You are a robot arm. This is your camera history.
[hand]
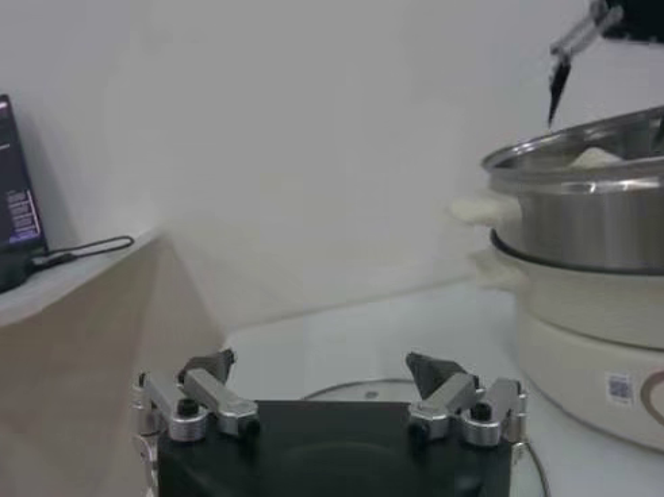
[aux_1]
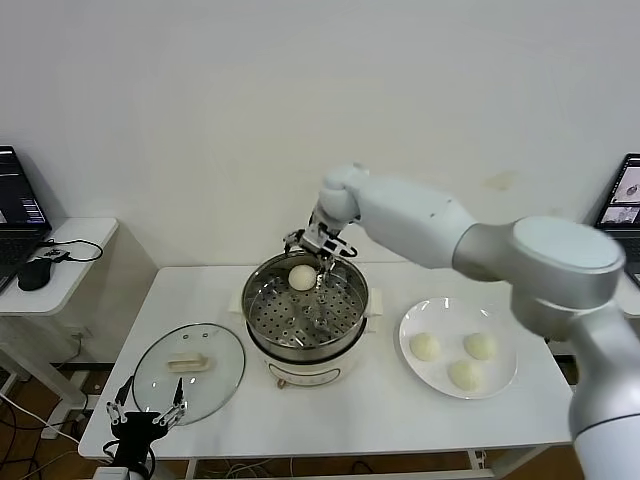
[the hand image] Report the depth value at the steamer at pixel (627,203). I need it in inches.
11.5 in
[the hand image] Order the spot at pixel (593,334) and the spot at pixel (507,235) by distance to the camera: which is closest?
the spot at pixel (593,334)
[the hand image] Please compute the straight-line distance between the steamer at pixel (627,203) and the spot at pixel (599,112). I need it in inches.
17.4 in
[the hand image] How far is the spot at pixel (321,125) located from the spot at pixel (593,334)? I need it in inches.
18.1 in
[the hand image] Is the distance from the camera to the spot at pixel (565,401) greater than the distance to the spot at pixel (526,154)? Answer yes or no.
no
